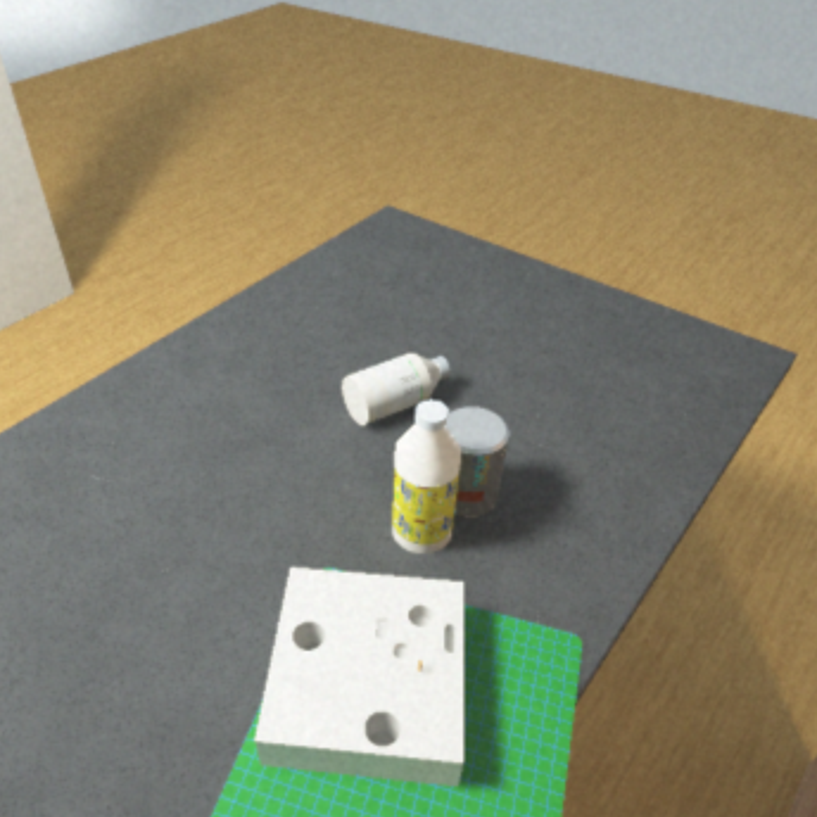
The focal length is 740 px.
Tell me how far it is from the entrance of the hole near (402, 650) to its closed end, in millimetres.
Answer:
8 millimetres.
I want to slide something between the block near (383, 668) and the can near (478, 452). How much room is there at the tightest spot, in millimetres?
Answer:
122 millimetres.
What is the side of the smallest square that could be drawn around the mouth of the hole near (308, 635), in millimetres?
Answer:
31 millimetres.
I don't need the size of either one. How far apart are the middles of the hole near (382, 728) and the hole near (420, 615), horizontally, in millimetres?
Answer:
115 millimetres.
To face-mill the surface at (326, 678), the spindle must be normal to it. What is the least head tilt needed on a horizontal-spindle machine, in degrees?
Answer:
90 degrees.
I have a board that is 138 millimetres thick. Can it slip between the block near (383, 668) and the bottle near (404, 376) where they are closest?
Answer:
Yes.
